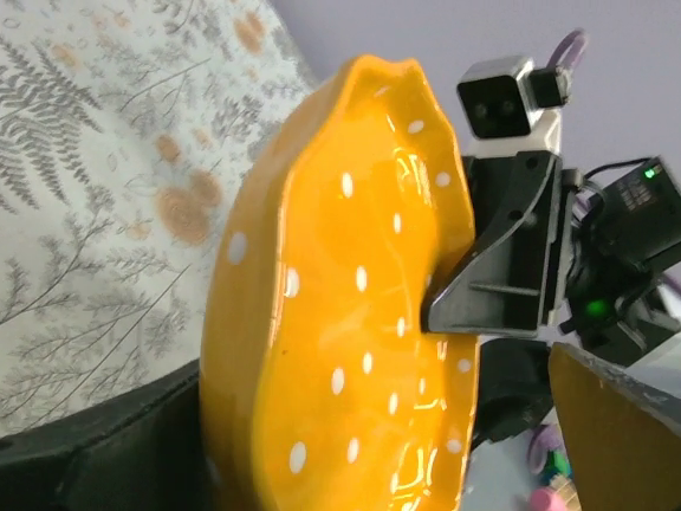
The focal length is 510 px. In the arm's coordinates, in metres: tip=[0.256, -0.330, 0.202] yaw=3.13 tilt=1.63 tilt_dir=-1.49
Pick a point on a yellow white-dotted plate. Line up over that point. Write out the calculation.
Yellow white-dotted plate: pixel (339, 396)
Going straight down, the gripper lands at: (344, 376)
Gap right in the image ~ 0.003 m
Gap up in the image ~ -0.005 m
Image right, in the arm's axes = (cos(yaw), sin(yaw)) = (cos(3.13), sin(3.13)) = (-1.000, 0.012)
Image up, in the arm's axes = (-sin(yaw), cos(yaw)) = (-0.012, -1.000)
Move = gap right * image right + gap up * image up = 0.003 * (-1.000, 0.012) + (-0.005) * (-0.012, -1.000) = (-0.003, 0.005) m
Target = tip + move = (0.256, -0.330) + (-0.003, 0.005) = (0.253, -0.325) m
Distance to move = sqrt((-0.003)**2 + 0.005**2) = 0.006 m
Lined up already (within 0.02 m)? 0.006 < 0.02, so yes
